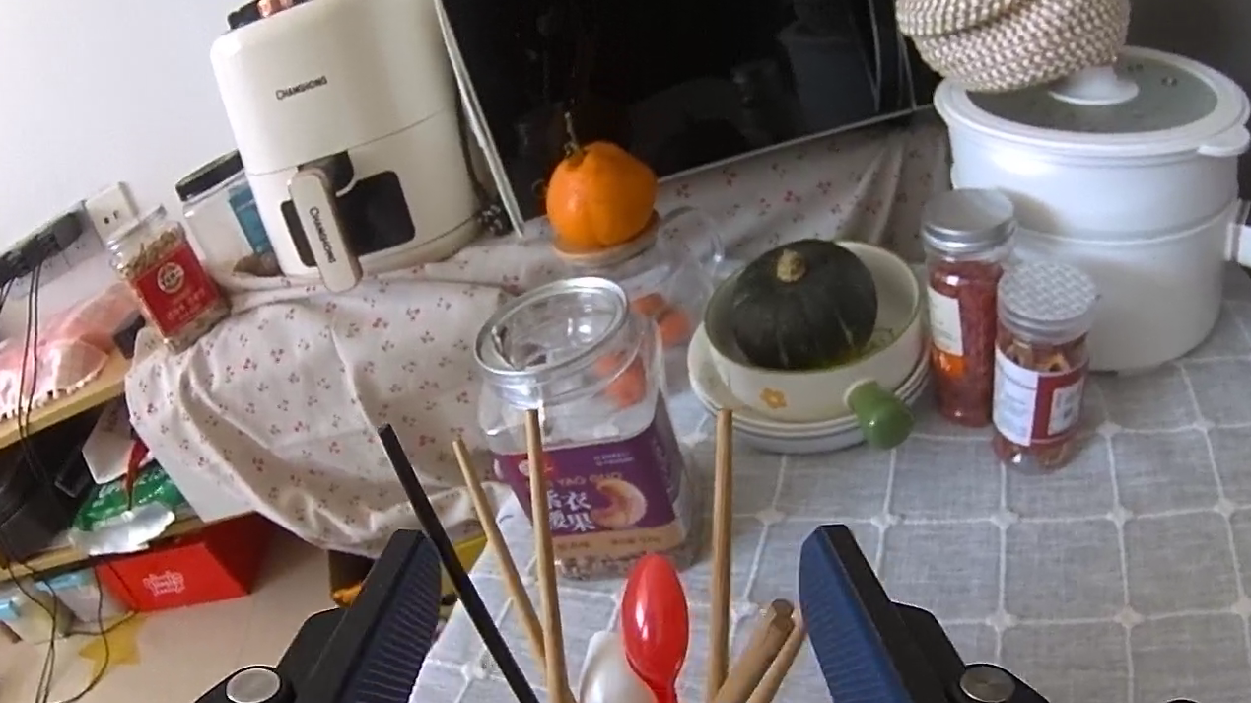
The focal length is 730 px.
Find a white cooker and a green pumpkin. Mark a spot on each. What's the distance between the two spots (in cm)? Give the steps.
White cooker: pixel (1114, 166), depth ≈ 34.7 cm
Green pumpkin: pixel (802, 308), depth ≈ 45.5 cm
Offset in the image plane ≈ 19.2 cm
Depth offset = 45.5 - 34.7 = 10.8 cm
Total distance = sqrt(offset in the image plane^2 + depth offset^2) = sqrt(19.2^2 + 10.8^2) = 22.0 cm
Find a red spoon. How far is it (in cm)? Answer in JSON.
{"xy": [655, 615], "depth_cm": 22.4}
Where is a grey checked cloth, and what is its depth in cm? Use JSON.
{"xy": [1213, 557], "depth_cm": 29.7}
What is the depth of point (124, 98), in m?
0.822
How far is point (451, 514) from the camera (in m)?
0.769
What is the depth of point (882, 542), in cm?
40.2
